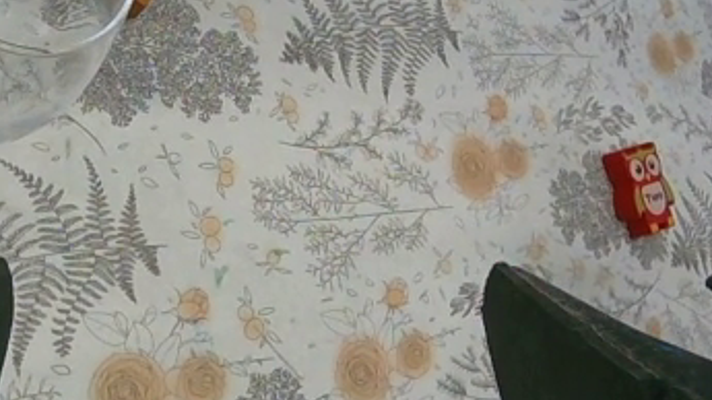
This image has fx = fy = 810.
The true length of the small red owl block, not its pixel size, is 68 mm.
